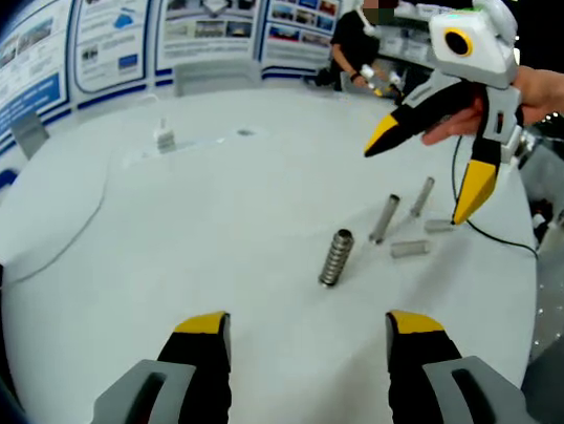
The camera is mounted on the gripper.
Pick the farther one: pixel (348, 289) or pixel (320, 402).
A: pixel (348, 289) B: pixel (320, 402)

A

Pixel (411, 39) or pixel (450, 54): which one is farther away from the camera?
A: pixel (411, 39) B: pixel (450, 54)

A

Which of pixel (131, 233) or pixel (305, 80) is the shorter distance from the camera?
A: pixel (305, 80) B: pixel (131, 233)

B

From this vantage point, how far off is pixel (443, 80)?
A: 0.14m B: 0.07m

A

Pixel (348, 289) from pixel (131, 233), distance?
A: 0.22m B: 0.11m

A

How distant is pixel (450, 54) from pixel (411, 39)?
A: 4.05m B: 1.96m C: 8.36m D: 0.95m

A

